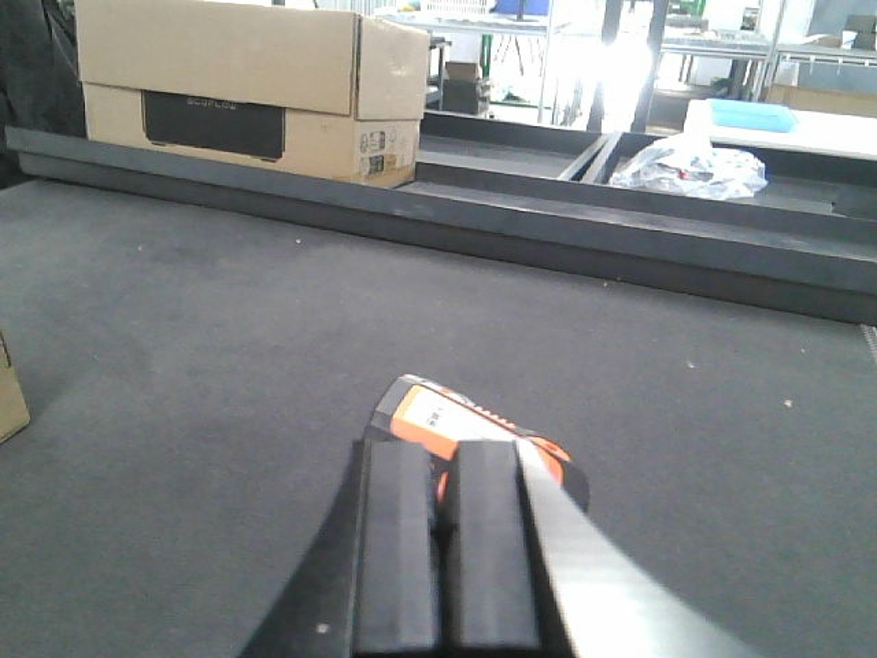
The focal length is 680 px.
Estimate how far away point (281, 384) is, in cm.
64.8
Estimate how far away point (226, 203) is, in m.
1.058
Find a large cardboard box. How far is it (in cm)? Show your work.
Pixel: (272, 88)
Edge pixels: (80, 58), (422, 107)
Span in pixels = sqrt((422 - 80)**2 + (107 - 58)**2) = 345 px
Real span ~ 54.6 cm
Distance from the camera = focal length * real span / span in pixels = 680 * 54.6 / 345 = 107.6 cm
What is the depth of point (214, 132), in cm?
105.9
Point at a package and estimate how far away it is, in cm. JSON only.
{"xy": [662, 165], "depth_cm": 142.8}
